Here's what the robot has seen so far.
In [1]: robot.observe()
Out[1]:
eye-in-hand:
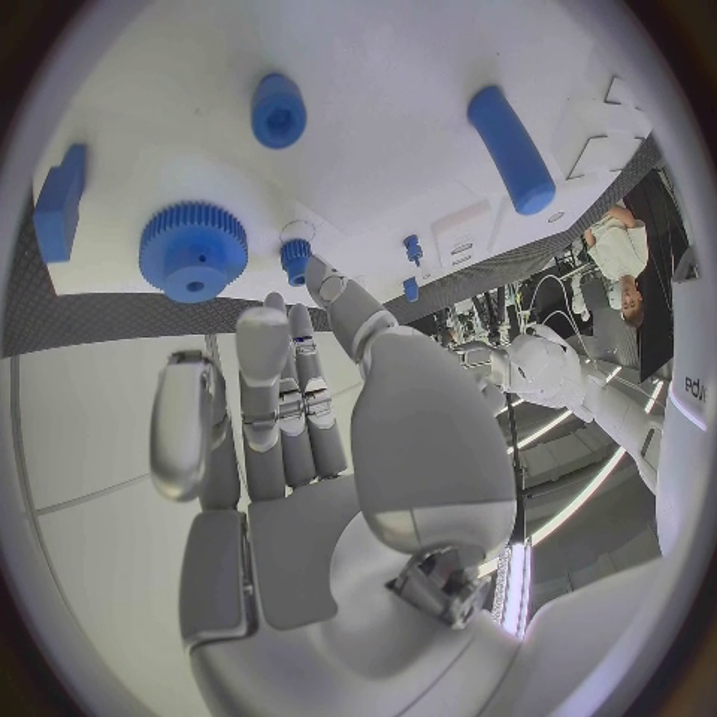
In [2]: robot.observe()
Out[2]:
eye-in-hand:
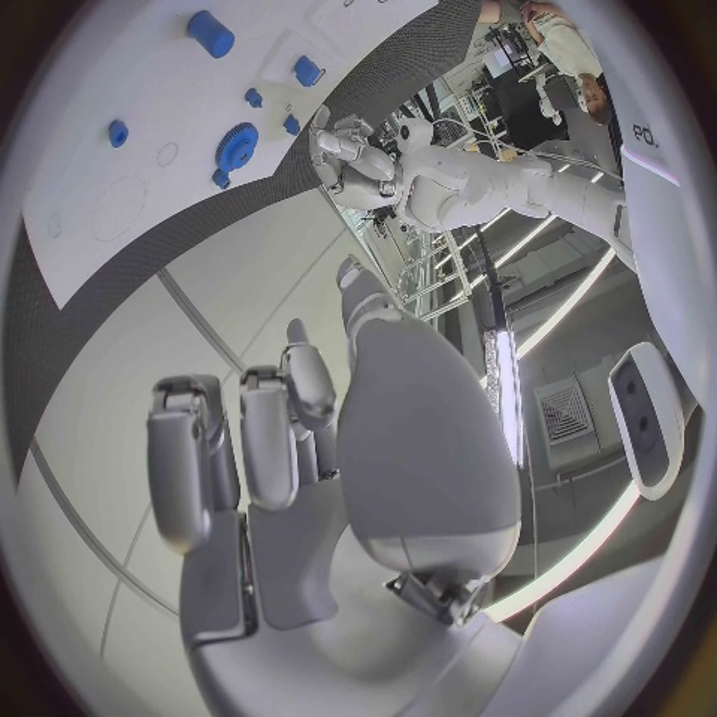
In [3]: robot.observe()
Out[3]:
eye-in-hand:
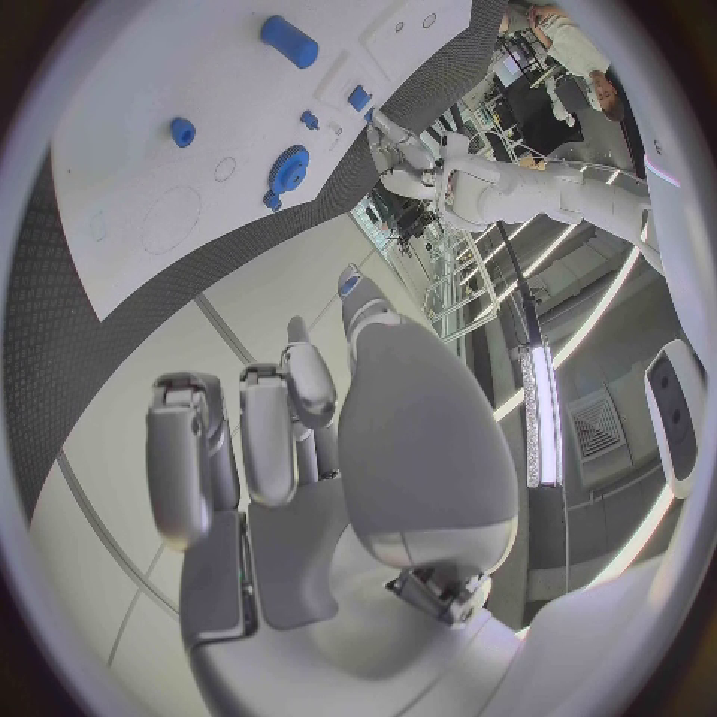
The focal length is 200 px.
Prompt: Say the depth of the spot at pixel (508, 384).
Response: 206.0 cm

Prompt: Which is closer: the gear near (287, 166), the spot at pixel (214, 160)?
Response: the spot at pixel (214, 160)

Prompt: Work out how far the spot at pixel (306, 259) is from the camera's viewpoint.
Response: 117.5 cm

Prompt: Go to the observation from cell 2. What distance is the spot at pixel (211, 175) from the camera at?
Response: 19.4 cm

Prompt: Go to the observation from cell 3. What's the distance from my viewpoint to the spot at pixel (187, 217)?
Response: 14.3 cm

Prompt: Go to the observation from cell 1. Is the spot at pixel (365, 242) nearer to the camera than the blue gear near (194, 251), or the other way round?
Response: the blue gear near (194, 251)

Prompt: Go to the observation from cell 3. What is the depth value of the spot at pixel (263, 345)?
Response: 105.9 cm

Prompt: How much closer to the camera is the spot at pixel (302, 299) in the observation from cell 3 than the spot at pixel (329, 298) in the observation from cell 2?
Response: 21.5 cm

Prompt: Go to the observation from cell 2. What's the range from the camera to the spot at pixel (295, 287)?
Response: 126.0 cm

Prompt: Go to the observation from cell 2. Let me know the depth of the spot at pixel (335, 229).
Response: 137.7 cm

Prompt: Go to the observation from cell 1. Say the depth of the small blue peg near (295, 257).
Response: 11.9 cm

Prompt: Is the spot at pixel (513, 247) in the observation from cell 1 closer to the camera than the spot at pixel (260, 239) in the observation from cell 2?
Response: yes

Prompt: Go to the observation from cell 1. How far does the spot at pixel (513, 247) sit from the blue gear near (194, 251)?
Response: 35.3 cm

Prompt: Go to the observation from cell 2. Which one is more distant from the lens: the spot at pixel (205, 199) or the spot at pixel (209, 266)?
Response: the spot at pixel (209, 266)

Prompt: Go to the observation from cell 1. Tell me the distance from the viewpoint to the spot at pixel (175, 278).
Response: 7.4 cm

